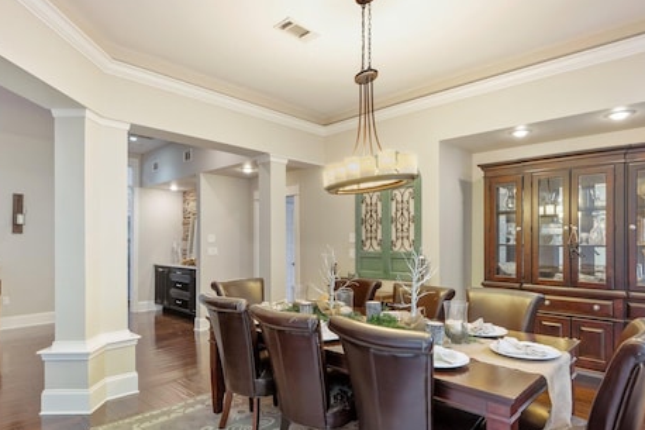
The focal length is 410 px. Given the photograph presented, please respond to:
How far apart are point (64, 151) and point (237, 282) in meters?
1.73

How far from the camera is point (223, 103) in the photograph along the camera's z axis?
4336 millimetres

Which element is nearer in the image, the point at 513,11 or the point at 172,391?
the point at 513,11

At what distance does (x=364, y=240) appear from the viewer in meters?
5.03

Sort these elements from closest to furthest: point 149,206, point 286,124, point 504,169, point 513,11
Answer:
point 513,11 → point 504,169 → point 286,124 → point 149,206

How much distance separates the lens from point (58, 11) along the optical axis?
2.78 metres

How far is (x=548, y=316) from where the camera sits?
375 cm

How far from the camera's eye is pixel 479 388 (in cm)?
160

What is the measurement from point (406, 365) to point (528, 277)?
2903 millimetres

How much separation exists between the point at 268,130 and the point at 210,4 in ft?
6.53

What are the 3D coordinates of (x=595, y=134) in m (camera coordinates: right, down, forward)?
(2.61, -0.76, 3.99)

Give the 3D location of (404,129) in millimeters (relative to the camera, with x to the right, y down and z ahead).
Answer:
(920, -949, 4629)

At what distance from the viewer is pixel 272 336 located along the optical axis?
2.20m

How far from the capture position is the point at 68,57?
9.74 ft

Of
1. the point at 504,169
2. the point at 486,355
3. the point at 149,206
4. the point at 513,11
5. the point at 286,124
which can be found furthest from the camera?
the point at 149,206

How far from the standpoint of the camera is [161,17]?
304 centimetres

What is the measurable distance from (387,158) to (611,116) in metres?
2.23

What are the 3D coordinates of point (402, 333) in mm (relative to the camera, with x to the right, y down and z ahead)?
(314, 470, 1584)

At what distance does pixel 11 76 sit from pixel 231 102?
2.06 m

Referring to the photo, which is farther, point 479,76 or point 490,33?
point 479,76

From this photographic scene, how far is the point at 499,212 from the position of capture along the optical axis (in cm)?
424

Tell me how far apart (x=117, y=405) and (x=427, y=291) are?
2.66 metres

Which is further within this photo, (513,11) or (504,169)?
(504,169)
